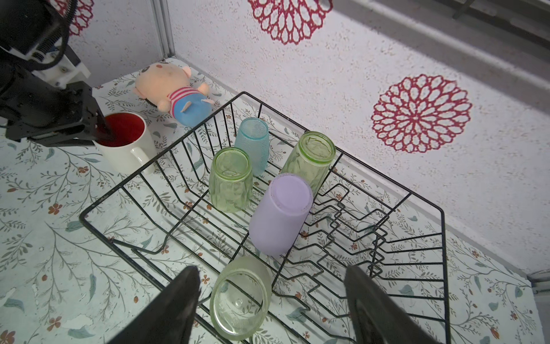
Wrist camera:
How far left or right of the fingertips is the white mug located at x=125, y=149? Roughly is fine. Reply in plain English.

The left/right displacement of the white mug located at x=125, y=149 relative to the tool tip is 10 inches left.

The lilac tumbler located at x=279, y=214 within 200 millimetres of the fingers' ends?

yes

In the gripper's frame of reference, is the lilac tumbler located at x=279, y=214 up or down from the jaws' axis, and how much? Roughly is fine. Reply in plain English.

The TCP, moving up or down in the gripper's own frame to center on the lilac tumbler located at x=279, y=214, needs to go 3 inches down.

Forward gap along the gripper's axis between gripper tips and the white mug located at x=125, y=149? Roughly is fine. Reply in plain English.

The fingertips would come level with the white mug located at x=125, y=149 after a forward move of 9 inches.

